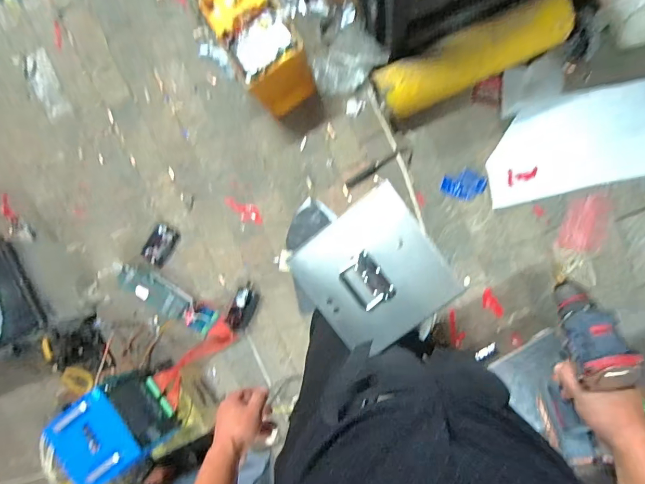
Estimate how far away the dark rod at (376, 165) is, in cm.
135.2
